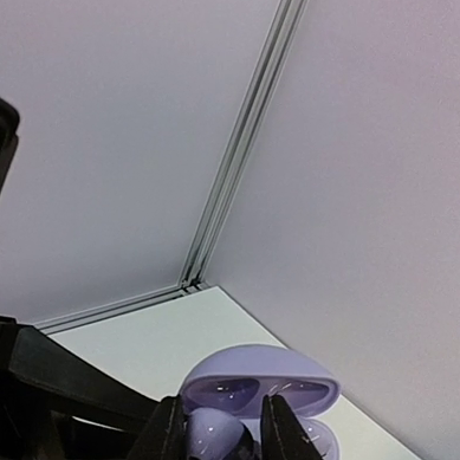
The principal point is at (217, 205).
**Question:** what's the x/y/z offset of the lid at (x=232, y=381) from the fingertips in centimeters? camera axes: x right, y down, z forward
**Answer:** (0.3, -0.4, 1.3)

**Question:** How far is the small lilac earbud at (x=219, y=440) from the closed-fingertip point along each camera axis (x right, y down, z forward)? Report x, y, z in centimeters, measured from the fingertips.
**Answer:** (-0.1, 0.4, -0.6)

